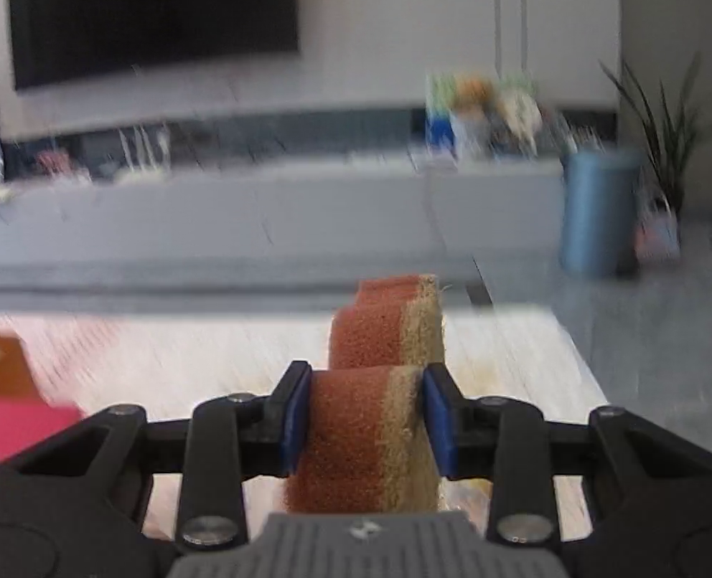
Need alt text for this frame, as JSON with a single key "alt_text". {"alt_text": "Wrist-camera view of a black two-jaw gripper pinching a red and tan sponge-like block above a white table in a blurry living space."}
What distance is point (625, 158) from the camera at? Answer in feet. 4.5 ft
Which one is less deep in the scene, the table located at (206, 360) or point (340, 193)? the table located at (206, 360)
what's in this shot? A black gripper with blue pads holds a wavy red-and-tan sponge-like block over a white tabletop, with a blurry room behind that has a dark wall-mounted screen, a blue-grey bin and a plant.
how far away is point (97, 179) from the camera in this shot
Answer in feet. 5.8 ft
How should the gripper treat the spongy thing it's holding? Hold it with light, steady pressure, since it looks soft and would squash easily.
Check: point (247, 299) nearer than 12 ft to camera? (Y/N) Y
